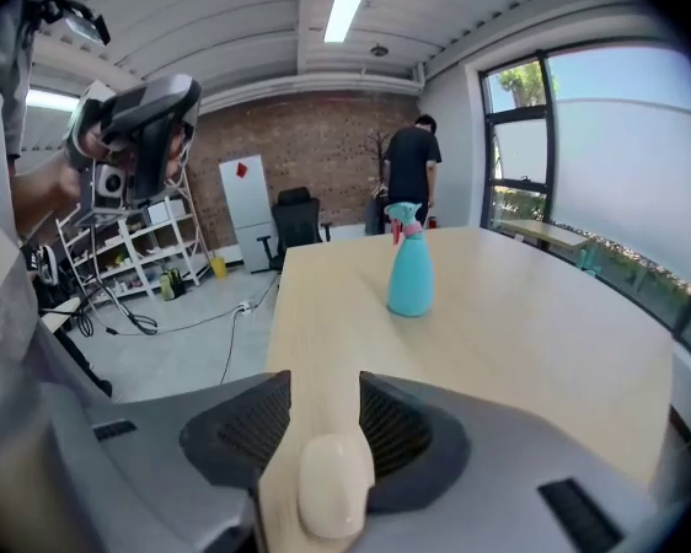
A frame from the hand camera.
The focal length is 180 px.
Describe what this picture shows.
A gripper with dark ridged fingers is at a light wooden table around a pale rounded object, with a teal spray bottle further along and a person in dark clothes standing in the room behind.

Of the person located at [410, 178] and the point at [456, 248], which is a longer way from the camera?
The person located at [410, 178].

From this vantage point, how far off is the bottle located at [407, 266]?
About 0.29 meters.

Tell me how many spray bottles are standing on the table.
One

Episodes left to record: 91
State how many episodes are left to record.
There are 91 episodes left to record.

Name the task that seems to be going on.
Gripping a pale rounded object at the table

